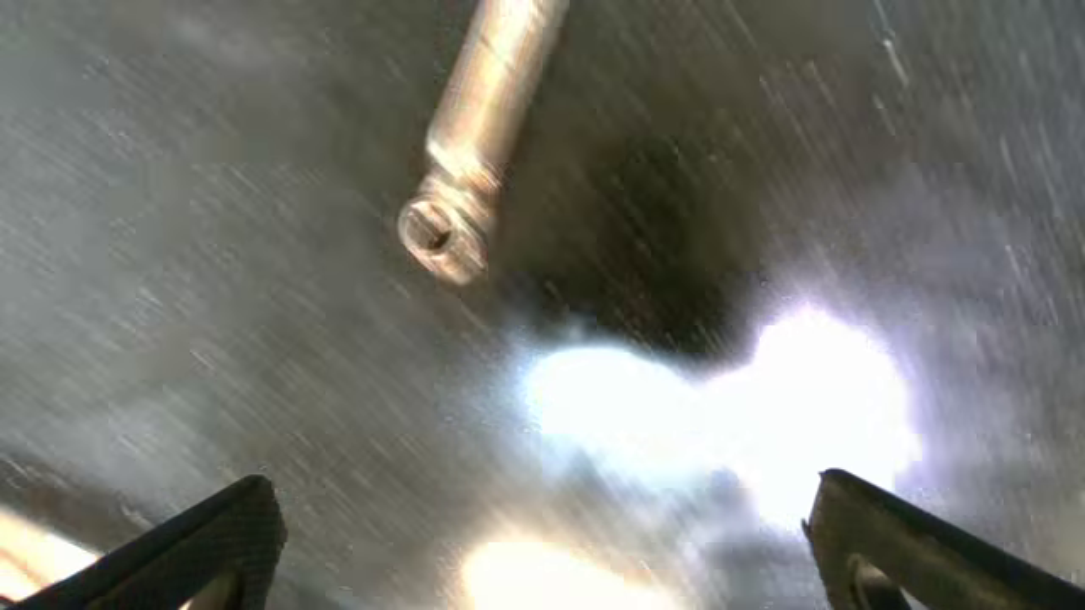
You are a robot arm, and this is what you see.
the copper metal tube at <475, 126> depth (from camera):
16.3 centimeters
